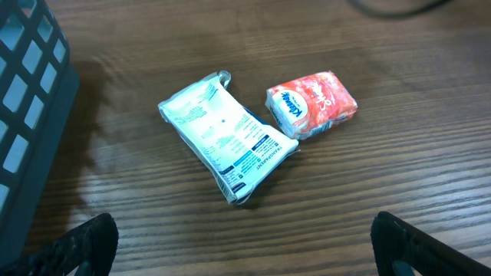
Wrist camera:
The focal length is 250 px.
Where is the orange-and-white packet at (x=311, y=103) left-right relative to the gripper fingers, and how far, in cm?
right by 6.0 centimetres
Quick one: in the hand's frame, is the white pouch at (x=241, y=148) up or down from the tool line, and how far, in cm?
down by 2.8 centimetres
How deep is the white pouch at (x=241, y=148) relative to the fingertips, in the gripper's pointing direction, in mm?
116 millimetres
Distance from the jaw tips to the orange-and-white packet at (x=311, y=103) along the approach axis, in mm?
149 millimetres
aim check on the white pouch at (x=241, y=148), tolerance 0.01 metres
no
